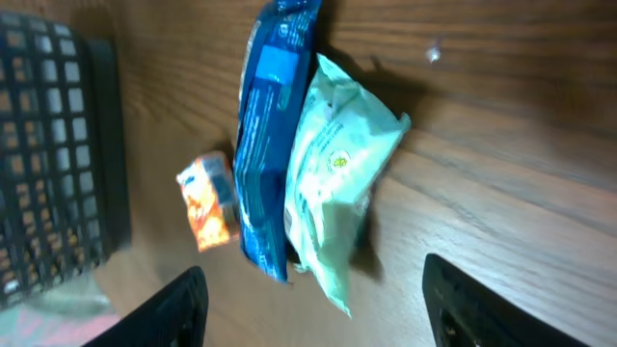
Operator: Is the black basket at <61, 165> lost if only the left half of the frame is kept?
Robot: No
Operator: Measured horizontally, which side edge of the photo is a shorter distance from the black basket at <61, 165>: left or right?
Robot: Left
